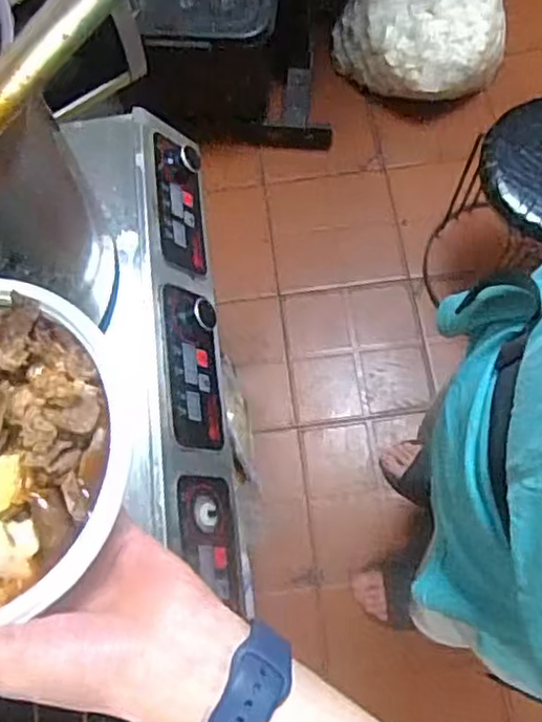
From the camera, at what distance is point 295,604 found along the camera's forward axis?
1.367 m

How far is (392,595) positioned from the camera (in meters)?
1.389

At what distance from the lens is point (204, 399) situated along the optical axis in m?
0.672

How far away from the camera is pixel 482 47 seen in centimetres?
151.8

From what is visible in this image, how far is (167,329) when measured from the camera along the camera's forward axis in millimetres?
653

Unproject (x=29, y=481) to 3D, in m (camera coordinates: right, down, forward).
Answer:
(-0.114, 0.054, 0.337)

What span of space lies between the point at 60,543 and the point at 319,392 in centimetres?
118.9

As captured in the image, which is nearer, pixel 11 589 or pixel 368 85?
pixel 11 589

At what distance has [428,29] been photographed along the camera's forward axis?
149.4 centimetres

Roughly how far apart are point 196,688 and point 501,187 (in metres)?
1.011

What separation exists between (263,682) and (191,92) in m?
1.457

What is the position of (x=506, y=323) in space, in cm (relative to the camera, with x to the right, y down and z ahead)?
(16.5, -2.9, 49.0)

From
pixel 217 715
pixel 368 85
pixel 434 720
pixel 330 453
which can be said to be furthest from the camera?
pixel 368 85

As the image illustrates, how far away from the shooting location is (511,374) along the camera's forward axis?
444mm

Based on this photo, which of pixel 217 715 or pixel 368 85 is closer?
pixel 217 715

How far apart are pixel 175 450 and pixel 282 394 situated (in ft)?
2.893

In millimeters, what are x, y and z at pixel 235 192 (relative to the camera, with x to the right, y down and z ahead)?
(-87, -406, 1606)

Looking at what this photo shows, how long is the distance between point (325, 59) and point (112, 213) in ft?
3.725

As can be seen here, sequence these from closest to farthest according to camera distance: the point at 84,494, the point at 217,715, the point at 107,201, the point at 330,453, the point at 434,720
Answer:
the point at 217,715 < the point at 84,494 < the point at 107,201 < the point at 434,720 < the point at 330,453

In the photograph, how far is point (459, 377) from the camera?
528 mm

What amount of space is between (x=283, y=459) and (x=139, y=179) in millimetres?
875

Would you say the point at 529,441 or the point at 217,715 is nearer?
the point at 217,715

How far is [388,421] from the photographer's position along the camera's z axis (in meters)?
1.491
